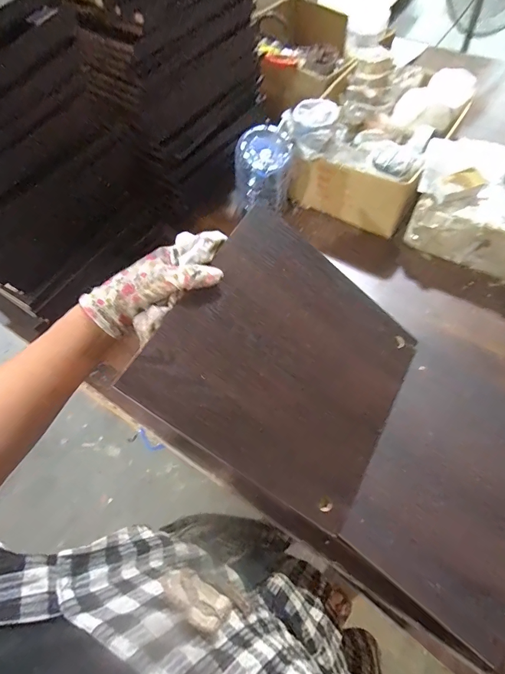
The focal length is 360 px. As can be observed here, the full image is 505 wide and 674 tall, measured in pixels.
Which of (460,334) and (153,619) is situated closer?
(153,619)

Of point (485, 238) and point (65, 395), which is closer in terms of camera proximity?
point (65, 395)

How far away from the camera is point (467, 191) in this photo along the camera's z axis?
56.8cm

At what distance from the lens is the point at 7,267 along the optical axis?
0.506m

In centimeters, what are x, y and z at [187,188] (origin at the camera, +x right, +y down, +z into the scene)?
(-13.1, -29.8, 72.9)

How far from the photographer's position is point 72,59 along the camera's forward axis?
463 millimetres

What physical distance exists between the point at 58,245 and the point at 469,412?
676 mm

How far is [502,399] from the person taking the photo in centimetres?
53.4

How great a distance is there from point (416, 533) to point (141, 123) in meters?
0.768

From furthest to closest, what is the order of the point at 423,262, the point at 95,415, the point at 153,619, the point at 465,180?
the point at 95,415, the point at 423,262, the point at 465,180, the point at 153,619

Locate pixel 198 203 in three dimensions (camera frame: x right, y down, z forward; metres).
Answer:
(-0.114, -0.283, 0.769)

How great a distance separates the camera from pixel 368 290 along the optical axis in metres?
0.627

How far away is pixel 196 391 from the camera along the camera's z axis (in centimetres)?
36.2

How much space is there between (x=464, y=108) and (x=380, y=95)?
0.152m

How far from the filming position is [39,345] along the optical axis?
356mm

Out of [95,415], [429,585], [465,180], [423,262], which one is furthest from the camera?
[95,415]

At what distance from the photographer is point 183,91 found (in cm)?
61.7

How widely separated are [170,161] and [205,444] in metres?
0.539

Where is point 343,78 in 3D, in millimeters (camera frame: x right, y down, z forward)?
(182, -516, 724)

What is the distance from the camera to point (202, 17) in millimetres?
565

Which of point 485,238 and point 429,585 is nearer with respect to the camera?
point 429,585

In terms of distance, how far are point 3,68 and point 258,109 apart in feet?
1.661

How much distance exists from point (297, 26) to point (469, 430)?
98.5cm
